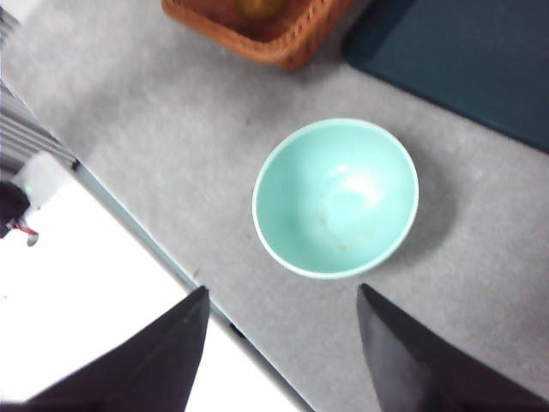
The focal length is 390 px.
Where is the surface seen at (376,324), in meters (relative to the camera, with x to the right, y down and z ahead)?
(0.024, 0.031, 0.100)

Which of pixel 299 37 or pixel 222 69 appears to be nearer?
pixel 299 37

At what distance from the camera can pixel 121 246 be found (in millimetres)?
403

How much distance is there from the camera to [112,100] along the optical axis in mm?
480

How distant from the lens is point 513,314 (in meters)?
0.259

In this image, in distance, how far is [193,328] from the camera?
0.105 meters

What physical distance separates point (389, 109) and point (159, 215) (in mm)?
245

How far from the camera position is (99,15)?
1.803 feet

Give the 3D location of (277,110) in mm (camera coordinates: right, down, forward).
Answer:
(-4, -94, 385)

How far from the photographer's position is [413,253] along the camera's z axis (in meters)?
0.296

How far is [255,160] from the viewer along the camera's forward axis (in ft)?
1.235

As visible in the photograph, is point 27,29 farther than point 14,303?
Yes

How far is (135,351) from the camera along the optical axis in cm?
8.3

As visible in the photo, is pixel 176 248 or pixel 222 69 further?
pixel 222 69

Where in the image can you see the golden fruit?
(258,8)

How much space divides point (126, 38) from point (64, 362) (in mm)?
395

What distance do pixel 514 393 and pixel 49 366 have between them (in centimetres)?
43.9

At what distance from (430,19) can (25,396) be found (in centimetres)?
53.2
